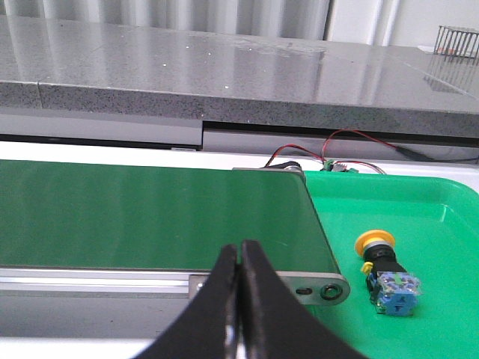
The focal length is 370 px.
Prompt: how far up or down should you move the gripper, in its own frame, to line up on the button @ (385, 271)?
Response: down 12.5 cm

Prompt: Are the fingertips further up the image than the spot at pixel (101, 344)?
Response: yes

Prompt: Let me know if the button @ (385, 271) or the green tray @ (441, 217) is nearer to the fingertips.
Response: button

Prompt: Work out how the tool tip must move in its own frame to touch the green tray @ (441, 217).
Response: right 24.8 cm, then down 14.4 cm, then forward 31.4 cm

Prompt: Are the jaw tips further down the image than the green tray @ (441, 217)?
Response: yes

